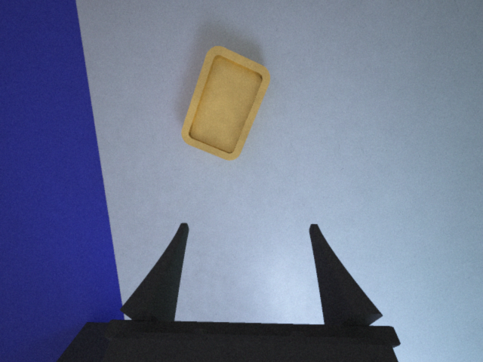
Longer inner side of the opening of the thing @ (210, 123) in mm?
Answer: 88 mm
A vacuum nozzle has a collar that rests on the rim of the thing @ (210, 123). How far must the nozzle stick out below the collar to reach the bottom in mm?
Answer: 10 mm
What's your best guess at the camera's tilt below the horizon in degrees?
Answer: 75 degrees
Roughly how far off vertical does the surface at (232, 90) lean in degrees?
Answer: 90 degrees
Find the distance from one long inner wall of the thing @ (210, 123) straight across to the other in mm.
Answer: 53 mm
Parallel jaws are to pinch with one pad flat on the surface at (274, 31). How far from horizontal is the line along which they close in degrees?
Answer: 90 degrees
